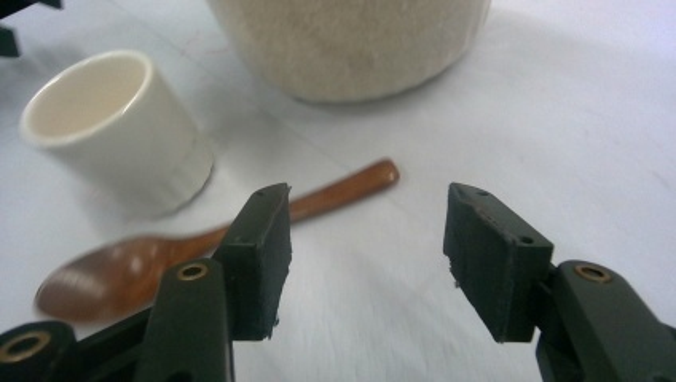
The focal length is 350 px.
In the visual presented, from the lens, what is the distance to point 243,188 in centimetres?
19.9

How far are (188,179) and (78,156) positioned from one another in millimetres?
51

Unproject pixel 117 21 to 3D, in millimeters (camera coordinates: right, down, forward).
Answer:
(-226, -174, 353)

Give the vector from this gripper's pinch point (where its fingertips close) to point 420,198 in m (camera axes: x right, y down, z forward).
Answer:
(0.033, -0.003, 0.062)

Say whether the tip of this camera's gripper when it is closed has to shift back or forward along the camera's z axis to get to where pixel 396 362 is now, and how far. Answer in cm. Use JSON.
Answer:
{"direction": "forward", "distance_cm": 2.4}

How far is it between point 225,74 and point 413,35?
0.162 metres

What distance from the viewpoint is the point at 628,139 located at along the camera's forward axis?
17.1 centimetres

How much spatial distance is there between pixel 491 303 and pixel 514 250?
0.015 m

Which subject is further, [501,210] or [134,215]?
[134,215]

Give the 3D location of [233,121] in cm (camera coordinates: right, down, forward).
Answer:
(-7.0, -4.7, 23.5)

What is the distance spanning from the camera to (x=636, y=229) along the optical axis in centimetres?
14.7

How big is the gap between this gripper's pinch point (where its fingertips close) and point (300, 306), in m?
0.068

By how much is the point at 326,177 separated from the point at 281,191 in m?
0.096

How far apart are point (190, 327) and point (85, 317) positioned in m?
0.149

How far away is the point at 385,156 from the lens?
19.3 cm

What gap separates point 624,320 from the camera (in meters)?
0.055

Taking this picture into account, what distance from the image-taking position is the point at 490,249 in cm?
7.7

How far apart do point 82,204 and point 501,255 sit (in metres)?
0.244

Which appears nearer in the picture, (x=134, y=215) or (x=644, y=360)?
(x=644, y=360)

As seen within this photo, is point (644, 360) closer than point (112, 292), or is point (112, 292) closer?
point (644, 360)

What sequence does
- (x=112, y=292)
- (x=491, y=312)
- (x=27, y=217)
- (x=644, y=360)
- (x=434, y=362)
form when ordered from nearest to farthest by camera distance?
(x=644, y=360) < (x=491, y=312) < (x=434, y=362) < (x=112, y=292) < (x=27, y=217)

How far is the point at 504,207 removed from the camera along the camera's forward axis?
0.084m

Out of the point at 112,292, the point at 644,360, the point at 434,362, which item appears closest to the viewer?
the point at 644,360

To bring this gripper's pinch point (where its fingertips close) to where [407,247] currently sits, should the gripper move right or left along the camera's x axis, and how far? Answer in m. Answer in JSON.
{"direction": "right", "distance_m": 0.024}

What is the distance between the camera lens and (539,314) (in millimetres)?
70

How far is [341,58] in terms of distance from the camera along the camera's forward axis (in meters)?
0.171

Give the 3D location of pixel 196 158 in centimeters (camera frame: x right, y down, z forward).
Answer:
(-7.8, -1.8, 19.2)
